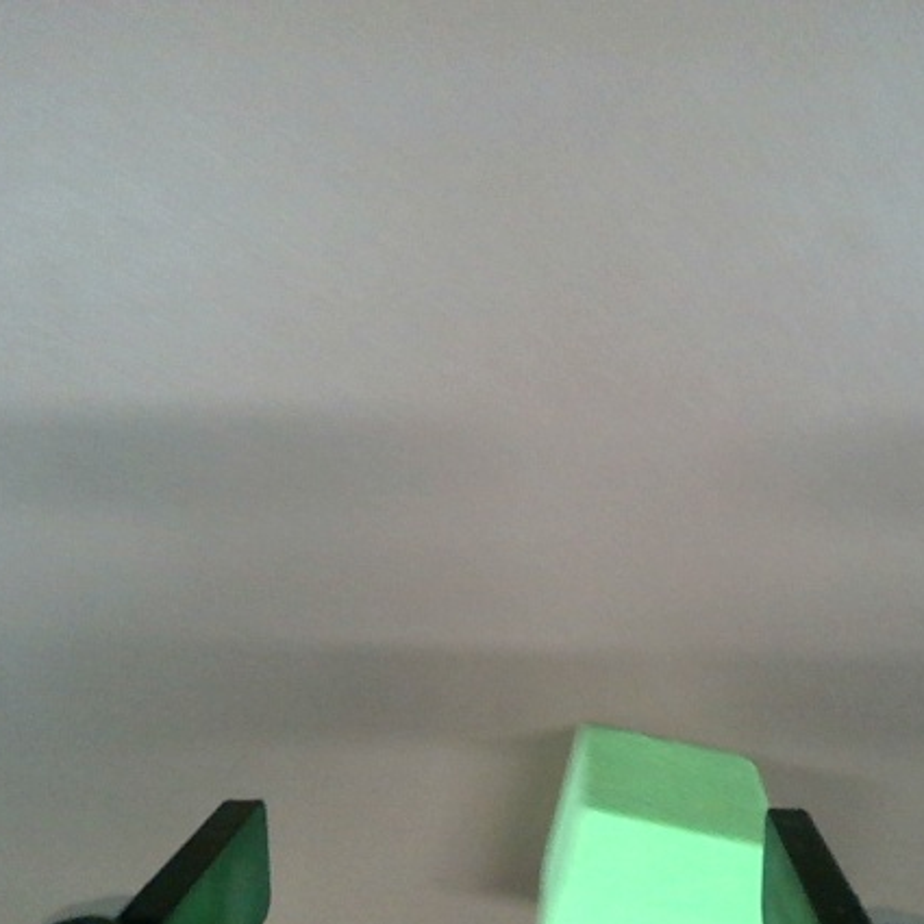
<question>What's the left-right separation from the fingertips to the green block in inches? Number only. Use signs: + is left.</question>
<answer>-1.3</answer>
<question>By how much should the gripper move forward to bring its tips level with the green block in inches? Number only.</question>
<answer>2.6</answer>
